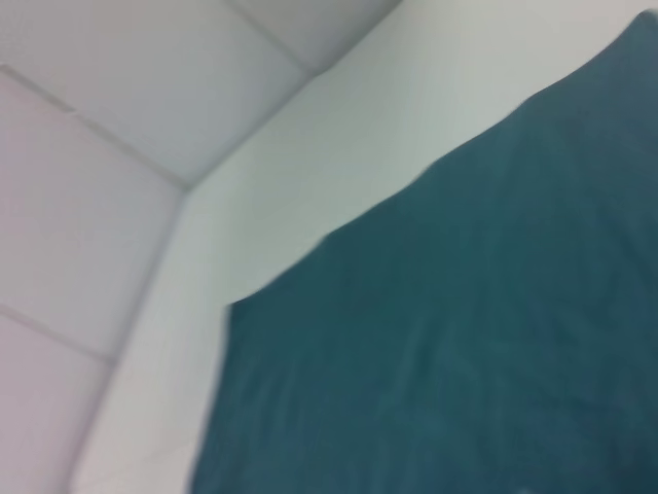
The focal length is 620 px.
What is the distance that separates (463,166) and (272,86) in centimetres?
56.5

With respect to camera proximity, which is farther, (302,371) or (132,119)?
(132,119)

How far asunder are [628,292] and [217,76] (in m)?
0.823

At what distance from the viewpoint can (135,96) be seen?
1.077 meters

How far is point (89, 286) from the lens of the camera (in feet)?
3.425

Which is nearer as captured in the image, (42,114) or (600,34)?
(600,34)

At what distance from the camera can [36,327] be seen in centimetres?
96.2

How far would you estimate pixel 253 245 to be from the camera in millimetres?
824

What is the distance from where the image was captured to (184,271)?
985 mm

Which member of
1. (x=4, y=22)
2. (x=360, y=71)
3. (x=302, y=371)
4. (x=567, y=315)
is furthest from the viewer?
(x=4, y=22)

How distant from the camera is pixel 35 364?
3.087 ft

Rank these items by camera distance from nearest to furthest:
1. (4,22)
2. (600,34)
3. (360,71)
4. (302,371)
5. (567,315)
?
(567,315) → (600,34) → (302,371) → (360,71) → (4,22)

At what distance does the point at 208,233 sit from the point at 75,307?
0.809 feet

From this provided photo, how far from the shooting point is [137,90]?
106.7 centimetres

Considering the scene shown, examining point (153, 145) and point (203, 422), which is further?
point (153, 145)

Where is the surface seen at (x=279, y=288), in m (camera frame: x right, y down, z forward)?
(-0.063, 0.044, 0.693)

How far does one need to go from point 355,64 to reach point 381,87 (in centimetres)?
13.9

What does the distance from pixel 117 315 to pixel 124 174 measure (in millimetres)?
275

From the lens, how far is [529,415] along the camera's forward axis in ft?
1.164

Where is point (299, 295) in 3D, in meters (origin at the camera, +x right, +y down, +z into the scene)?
(-0.037, 0.048, 0.646)

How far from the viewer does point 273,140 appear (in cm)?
98.9

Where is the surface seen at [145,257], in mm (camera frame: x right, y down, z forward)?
(-344, 15, 1134)

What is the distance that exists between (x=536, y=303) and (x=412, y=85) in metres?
0.381
